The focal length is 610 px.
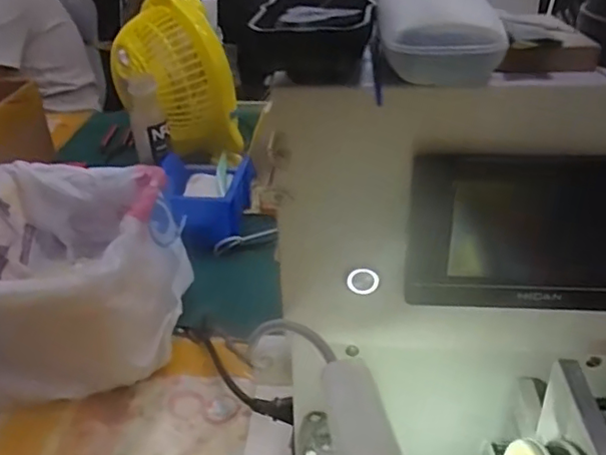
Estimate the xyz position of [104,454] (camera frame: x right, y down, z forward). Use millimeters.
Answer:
(-177, 203, 537)

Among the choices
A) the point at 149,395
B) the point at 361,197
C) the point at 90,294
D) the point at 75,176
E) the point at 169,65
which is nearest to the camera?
the point at 361,197

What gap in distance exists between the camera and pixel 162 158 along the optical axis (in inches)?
37.85

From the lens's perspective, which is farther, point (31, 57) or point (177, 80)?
point (31, 57)

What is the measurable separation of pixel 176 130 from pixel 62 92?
0.995 metres

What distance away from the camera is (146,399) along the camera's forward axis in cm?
58.4

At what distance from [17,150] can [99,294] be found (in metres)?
0.619

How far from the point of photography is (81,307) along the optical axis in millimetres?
519

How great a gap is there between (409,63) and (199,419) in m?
0.417

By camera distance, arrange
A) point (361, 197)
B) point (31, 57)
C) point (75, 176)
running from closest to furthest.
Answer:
point (361, 197) → point (75, 176) → point (31, 57)

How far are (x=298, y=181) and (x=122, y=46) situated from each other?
2.737 feet

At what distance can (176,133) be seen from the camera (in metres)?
1.021

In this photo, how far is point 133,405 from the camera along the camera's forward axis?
1.898 ft

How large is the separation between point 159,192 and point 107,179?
0.098 metres

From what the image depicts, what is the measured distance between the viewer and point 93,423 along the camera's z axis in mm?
563

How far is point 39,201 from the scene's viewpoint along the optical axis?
31.59 inches

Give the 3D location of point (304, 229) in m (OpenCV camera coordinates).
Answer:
(0.000, 0.001, 0.315)

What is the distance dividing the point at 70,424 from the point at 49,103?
4.807 feet

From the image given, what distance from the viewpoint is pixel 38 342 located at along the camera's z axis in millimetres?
521

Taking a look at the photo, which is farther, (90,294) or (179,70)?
(179,70)

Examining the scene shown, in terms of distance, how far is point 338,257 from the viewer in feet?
1.058

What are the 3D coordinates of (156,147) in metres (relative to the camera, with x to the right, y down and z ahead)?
(-0.232, -0.127, 0.960)
